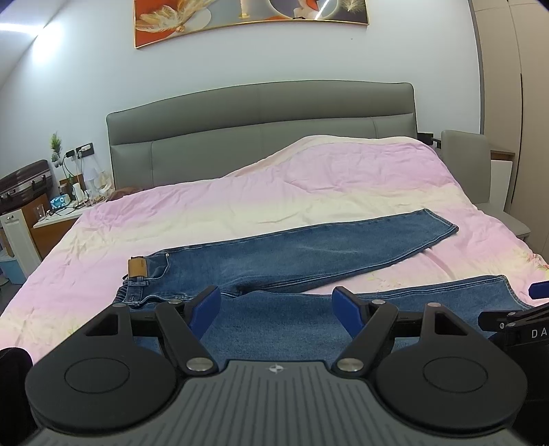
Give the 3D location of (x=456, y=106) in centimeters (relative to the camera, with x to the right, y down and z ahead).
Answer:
(137.4, -96.3, 140.2)

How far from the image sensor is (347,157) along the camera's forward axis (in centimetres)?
111.3

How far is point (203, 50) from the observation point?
3.966ft

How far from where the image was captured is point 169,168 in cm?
131.0

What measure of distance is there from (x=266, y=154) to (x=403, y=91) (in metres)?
0.99

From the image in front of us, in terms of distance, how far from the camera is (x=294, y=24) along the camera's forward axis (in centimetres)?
117.2

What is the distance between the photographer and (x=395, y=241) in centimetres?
66.7

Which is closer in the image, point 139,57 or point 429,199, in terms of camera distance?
point 429,199

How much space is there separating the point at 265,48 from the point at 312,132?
626 mm

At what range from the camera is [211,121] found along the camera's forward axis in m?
1.30

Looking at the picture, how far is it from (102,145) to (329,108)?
1544 millimetres

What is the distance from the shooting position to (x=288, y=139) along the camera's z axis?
131.9 cm

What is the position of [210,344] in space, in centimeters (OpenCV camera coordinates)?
(-11.9, 20.2, 40.9)

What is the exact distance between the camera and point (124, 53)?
1.13 metres

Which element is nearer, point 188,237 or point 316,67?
point 188,237

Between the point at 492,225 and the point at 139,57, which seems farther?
the point at 139,57

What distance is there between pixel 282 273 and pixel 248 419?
53.6 cm

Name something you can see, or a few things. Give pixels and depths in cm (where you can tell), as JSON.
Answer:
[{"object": "cluttered nightstand", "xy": [65, 206], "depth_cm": 136.8}, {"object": "jeans", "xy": [309, 247], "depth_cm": 67.1}, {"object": "grey headboard", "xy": [261, 137], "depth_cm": 131.4}, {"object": "dark suitcase", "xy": [24, 182]}]
